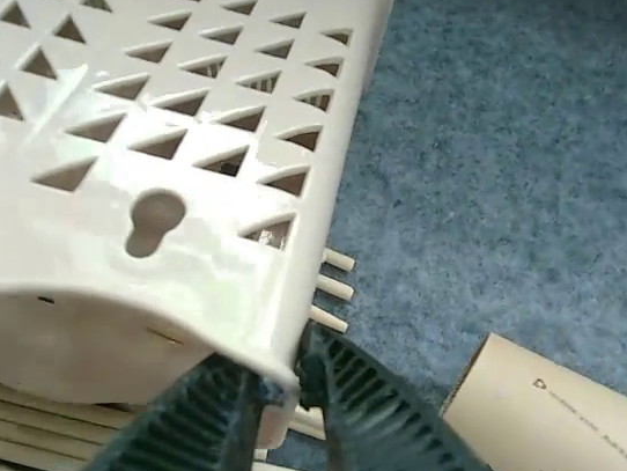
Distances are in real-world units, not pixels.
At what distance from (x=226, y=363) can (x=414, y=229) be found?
0.132 meters

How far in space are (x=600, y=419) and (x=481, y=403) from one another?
0.031 metres

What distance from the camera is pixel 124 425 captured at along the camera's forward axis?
0.570ft

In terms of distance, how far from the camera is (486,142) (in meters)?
0.243

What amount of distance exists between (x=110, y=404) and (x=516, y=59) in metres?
0.243

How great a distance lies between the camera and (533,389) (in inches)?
5.66

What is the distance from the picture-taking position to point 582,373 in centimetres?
20.2

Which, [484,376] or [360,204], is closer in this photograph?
[484,376]

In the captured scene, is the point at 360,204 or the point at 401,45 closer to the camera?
the point at 360,204

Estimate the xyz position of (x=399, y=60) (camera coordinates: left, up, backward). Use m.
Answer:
(-0.043, 0.087, -0.259)

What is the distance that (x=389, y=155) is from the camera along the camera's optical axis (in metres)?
0.235

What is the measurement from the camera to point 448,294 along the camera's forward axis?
0.210 meters

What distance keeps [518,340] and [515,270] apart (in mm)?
30

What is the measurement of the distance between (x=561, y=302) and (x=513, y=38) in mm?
143

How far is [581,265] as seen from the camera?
0.220 meters

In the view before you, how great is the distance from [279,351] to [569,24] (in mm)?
263

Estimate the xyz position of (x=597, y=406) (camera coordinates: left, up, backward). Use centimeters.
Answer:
(-7.8, -4.7, -14.1)

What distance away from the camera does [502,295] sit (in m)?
0.212

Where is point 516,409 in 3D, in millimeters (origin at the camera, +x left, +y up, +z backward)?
(-55, -47, -141)

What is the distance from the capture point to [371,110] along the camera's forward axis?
0.245m

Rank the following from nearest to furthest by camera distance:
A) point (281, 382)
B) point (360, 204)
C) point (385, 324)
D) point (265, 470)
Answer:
point (281, 382), point (265, 470), point (385, 324), point (360, 204)

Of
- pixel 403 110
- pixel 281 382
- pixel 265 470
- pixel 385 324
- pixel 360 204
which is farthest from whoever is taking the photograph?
pixel 403 110

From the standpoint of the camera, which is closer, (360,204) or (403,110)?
(360,204)
